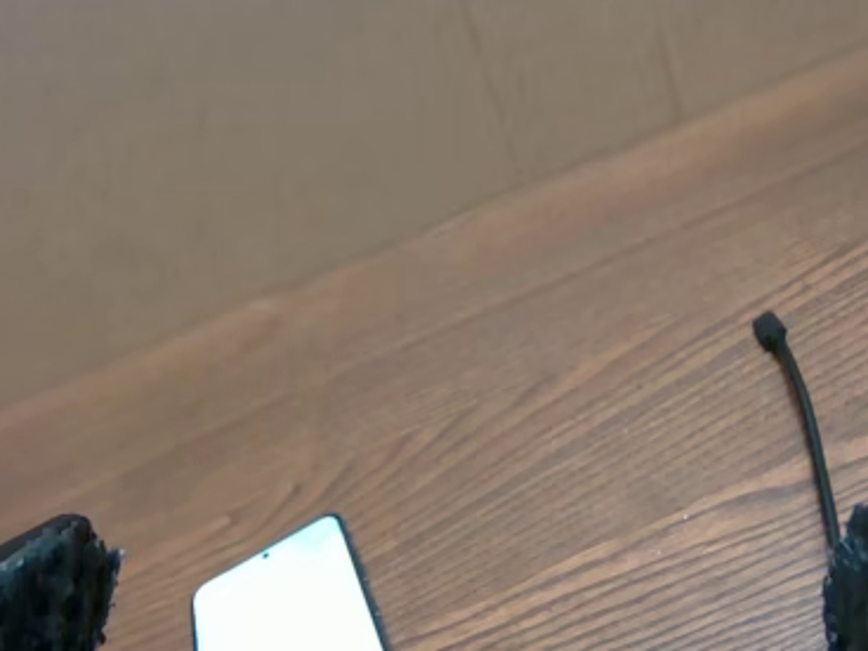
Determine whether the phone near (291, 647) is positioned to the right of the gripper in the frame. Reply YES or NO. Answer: NO
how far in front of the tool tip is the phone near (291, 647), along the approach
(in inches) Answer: 5.4
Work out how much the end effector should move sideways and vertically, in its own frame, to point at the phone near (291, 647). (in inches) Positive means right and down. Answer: -2.9, 7.4
